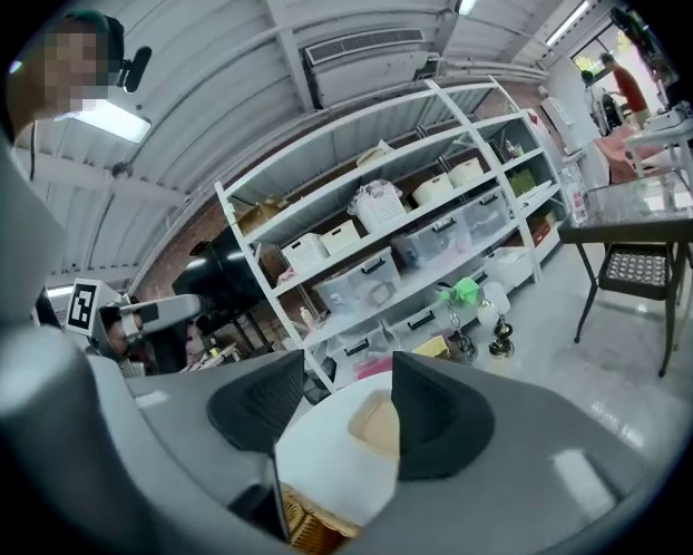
The spot at (323,230) appears at a camera distance of 1.65 m.
Between the spot at (253,200) and the spot at (274,212), the distance is 0.40 m.
Of the spot at (301,301) and the spot at (208,259), the one with the larger depth is the spot at (301,301).
The z-distance from the camera to the spot at (272,334) is 1.83 m.
